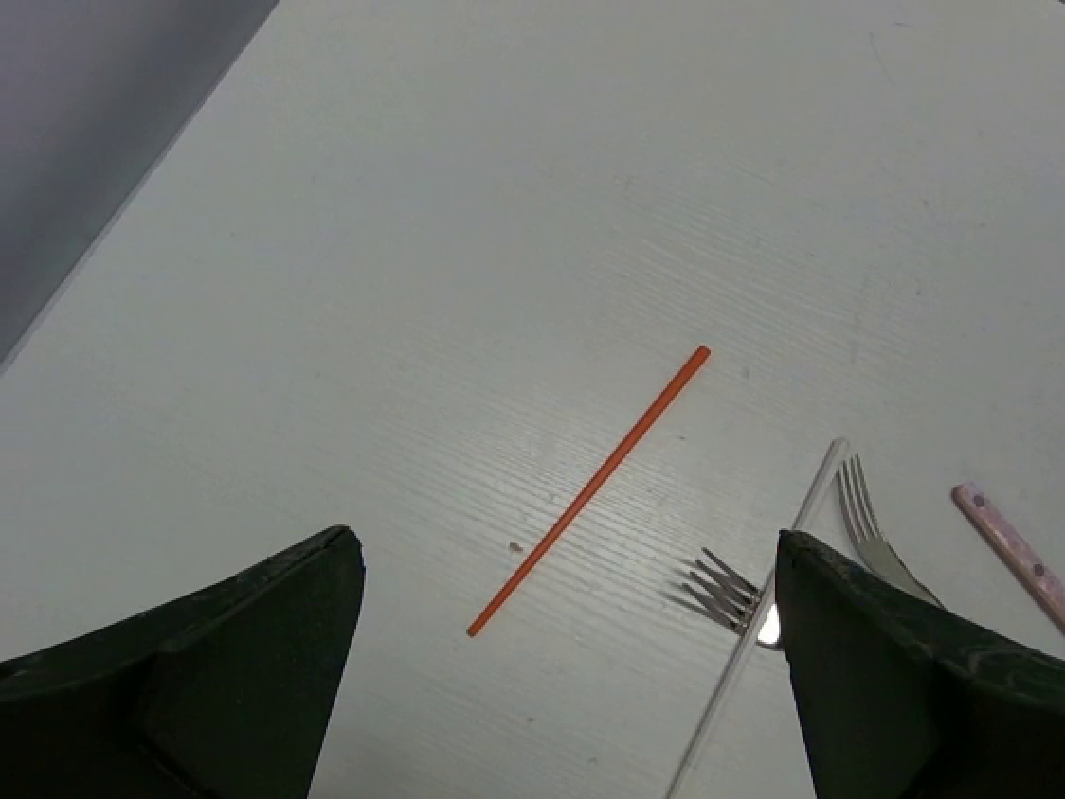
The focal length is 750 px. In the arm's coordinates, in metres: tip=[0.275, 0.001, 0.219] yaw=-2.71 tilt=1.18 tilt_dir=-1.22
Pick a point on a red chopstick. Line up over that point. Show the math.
Red chopstick: pixel (702, 355)
Where the gripper would land: (500, 621)
Error right in the image ≈ 0.100 m
Error up in the image ≈ 0.140 m
Image right, in the arm's axes = (cos(yaw), sin(yaw)) = (cos(-2.71), sin(-2.71)) = (-0.908, -0.418)
Image up, in the arm's axes = (-sin(yaw), cos(yaw)) = (0.418, -0.908)
Move = error right × image right + error up × image up = 0.100 × (-0.908, -0.418) + 0.140 × (0.418, -0.908) = (-0.032, -0.169) m
Target = tip + move = (0.275, 0.001) + (-0.032, -0.169) = (0.243, -0.168) m
Distance to move = √((-0.032)² + (-0.169)²) = 0.172 m
Already lined up (within 0.02 m)? 0.172 ≥ 0.02, so no
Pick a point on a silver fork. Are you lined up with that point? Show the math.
Silver fork: pixel (868, 540)
Where the gripper would land: (500, 621)
Error right in the image ≈ 0.188 m
Error up in the image ≈ 0.045 m
Image right, in the arm's axes = (cos(yaw), sin(yaw)) = (cos(-2.71), sin(-2.71)) = (-0.908, -0.418)
Image up, in the arm's axes = (-sin(yaw), cos(yaw)) = (0.418, -0.908)
Move = error right × image right + error up × image up = 0.188 × (-0.908, -0.418) + 0.045 × (0.418, -0.908) = (-0.152, -0.119) m
Target = tip + move = (0.275, 0.001) + (-0.152, -0.119) = (0.123, -0.118) m
Distance to move = √((-0.152)² + (-0.119)²) = 0.193 m
Lined up (within 0.02 m)? 0.193 ≥ 0.02, so no
